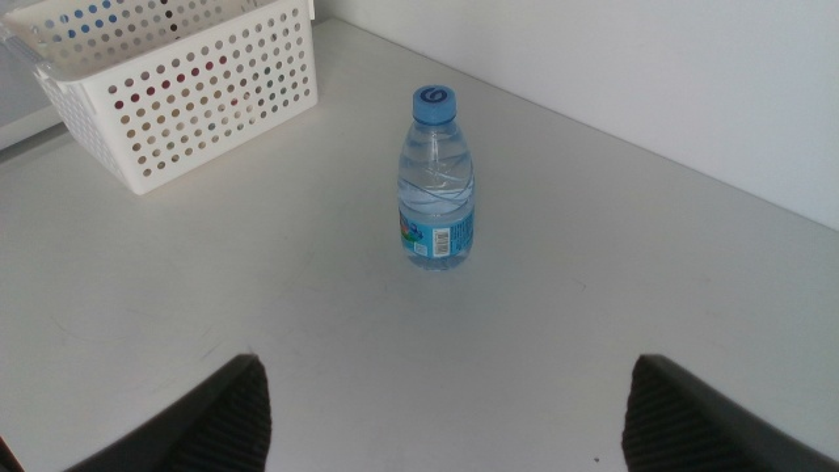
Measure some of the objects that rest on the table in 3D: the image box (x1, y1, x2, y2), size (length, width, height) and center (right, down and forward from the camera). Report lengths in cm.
clear plastic water bottle: [399, 85, 475, 270]; [4.9, 4.6, 16.8]; [1.5, -2.8, 47.2] cm

